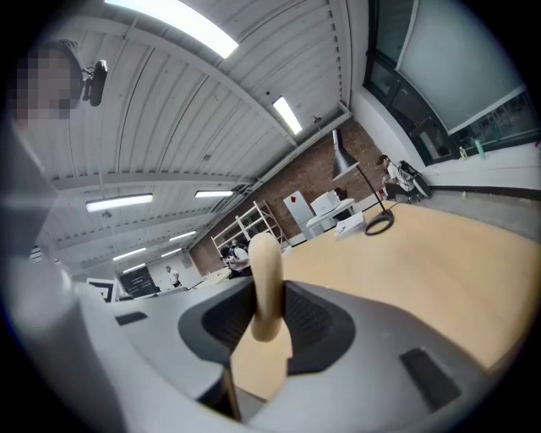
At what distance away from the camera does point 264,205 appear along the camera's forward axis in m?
4.694

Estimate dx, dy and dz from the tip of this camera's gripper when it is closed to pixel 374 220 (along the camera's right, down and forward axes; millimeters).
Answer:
(534, -25, 430)

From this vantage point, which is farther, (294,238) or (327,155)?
(294,238)

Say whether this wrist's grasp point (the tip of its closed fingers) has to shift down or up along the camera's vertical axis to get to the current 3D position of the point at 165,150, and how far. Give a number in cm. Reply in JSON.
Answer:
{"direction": "up", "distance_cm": 111.1}

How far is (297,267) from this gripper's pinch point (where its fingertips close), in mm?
612

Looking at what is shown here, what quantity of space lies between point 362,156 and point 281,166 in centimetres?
245.9

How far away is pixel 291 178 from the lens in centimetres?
409.4

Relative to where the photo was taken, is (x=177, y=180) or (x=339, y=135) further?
(x=177, y=180)

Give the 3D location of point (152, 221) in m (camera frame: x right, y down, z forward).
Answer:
(-3.476, 0.216, 3.023)

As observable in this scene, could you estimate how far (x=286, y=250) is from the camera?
3.286 feet

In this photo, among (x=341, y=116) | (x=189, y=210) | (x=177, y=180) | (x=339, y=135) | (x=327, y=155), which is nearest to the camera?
(x=339, y=135)

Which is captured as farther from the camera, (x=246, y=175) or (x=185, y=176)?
(x=246, y=175)

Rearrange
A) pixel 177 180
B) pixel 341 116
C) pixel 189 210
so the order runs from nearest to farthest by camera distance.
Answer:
pixel 177 180, pixel 341 116, pixel 189 210

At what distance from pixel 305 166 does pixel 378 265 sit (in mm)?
3986

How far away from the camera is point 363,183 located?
3.145 m

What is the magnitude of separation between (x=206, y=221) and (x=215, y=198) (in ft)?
5.250

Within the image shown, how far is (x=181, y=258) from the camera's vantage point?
18.447ft

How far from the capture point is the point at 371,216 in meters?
0.644

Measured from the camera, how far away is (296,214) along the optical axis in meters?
3.566

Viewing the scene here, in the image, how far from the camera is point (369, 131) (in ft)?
8.450

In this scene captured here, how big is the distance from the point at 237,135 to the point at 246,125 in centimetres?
27.5

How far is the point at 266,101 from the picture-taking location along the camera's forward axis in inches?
72.28

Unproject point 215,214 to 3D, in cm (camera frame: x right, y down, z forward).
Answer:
(-226.7, -1.5, 519.8)

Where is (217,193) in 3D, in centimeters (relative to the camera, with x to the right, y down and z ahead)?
(-141.9, -59.2, 334.8)

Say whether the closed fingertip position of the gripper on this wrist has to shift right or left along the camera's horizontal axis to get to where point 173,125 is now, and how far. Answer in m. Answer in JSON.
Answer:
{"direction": "left", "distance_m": 1.370}

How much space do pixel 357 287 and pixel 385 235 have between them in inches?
10.71

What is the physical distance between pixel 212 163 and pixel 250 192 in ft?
7.209
